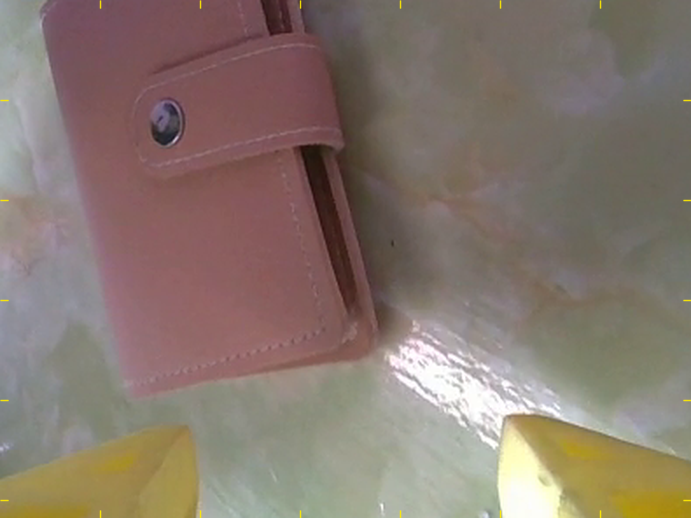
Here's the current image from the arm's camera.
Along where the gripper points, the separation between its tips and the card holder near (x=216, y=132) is 5.8 centimetres.
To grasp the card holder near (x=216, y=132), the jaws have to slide left.
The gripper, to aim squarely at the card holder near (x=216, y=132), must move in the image up.
